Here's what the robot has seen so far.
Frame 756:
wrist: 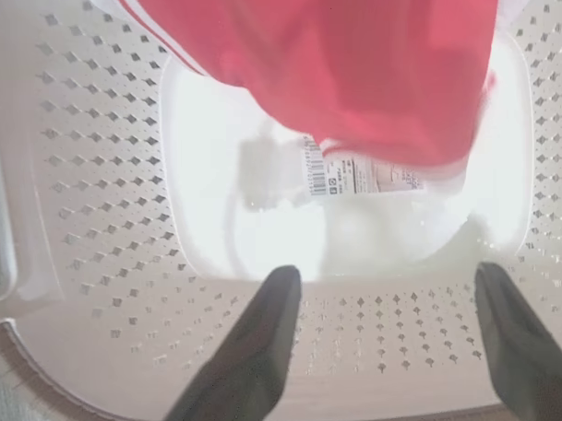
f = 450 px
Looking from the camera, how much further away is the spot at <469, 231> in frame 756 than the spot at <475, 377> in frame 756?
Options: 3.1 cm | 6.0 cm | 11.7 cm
11.7 cm
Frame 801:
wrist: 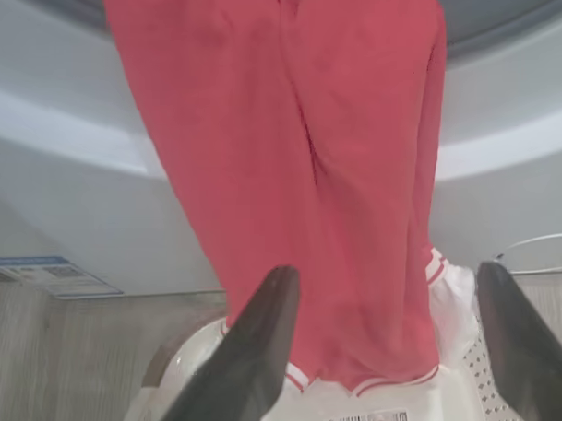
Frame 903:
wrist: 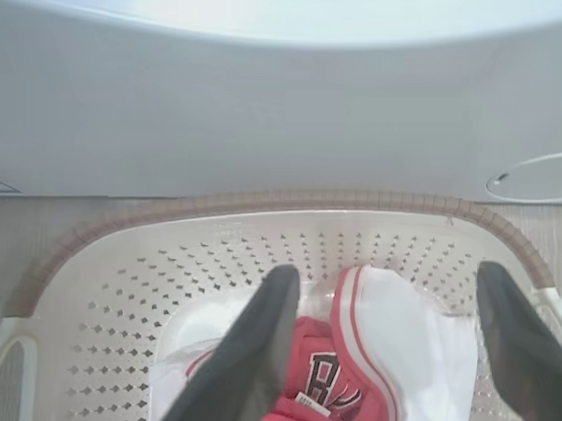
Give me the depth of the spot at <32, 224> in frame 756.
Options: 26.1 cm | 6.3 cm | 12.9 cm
26.1 cm
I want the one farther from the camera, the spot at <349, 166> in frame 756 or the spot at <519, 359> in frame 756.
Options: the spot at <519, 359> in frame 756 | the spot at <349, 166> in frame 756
the spot at <349, 166> in frame 756
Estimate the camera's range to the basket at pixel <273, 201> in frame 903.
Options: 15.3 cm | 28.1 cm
28.1 cm
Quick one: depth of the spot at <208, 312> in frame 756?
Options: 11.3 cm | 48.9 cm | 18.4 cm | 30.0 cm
30.0 cm
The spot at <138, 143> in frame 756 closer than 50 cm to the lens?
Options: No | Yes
Yes
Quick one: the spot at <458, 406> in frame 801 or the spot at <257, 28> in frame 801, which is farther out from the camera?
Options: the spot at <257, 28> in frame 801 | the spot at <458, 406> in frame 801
the spot at <458, 406> in frame 801
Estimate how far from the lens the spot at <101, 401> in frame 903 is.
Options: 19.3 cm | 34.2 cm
34.2 cm
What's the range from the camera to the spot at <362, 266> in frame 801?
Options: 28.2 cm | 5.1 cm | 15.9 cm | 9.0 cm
28.2 cm
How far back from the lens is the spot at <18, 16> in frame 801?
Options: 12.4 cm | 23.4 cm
23.4 cm
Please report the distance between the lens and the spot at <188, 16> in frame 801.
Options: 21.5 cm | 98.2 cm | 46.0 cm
21.5 cm
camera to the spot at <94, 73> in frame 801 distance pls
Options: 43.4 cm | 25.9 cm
25.9 cm
